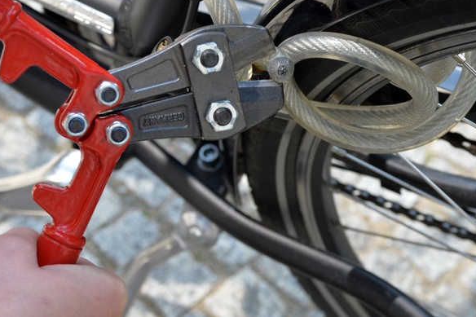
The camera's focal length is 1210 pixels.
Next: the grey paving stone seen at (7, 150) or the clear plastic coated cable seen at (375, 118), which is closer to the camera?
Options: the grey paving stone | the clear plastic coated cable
the clear plastic coated cable
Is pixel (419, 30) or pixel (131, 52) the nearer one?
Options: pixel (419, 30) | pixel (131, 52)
pixel (419, 30)
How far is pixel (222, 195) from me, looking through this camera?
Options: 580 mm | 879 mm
879 mm
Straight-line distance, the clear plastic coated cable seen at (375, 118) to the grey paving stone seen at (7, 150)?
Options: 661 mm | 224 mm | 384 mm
661 mm
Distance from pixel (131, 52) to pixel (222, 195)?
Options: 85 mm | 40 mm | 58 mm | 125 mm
125 mm
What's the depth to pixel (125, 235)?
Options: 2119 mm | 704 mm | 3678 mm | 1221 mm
1221 mm
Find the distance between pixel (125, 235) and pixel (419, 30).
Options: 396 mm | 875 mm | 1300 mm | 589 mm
589 mm
